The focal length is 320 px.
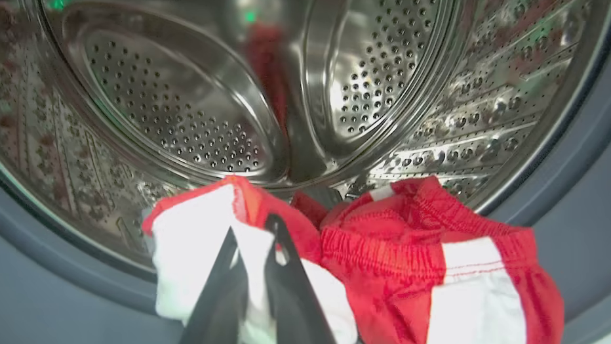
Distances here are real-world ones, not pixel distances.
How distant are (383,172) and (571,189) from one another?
0.874ft

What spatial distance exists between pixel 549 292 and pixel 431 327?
44mm

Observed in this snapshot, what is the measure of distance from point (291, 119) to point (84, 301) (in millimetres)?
326

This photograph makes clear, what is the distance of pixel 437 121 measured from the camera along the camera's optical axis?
0.390 metres

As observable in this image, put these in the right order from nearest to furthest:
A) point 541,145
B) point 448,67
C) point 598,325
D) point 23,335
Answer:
point 23,335
point 598,325
point 541,145
point 448,67

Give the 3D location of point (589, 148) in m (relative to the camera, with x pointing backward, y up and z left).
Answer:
(-0.151, 0.010, -0.124)

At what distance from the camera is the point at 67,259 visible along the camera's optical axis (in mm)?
130

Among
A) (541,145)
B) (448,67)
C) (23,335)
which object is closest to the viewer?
(23,335)

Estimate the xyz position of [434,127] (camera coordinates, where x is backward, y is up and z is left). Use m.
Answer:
(-0.390, 0.051, -0.149)

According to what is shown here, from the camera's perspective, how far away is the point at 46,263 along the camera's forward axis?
0.398ft

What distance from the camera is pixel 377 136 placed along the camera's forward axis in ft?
1.457

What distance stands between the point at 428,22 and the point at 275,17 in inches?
7.06

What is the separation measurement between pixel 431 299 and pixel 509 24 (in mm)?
308

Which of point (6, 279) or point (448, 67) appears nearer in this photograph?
point (6, 279)

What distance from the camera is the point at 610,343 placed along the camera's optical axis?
14.1 cm

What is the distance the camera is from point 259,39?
14.37 inches

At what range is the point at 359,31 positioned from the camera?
385mm

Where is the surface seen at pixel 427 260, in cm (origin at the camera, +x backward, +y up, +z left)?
(-13.9, -3.6, -5.0)

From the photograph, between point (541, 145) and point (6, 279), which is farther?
point (541, 145)

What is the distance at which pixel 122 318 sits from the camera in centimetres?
13.2

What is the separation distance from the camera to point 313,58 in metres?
0.384

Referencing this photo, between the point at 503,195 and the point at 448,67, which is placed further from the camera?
the point at 448,67

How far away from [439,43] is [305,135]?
7.52 inches
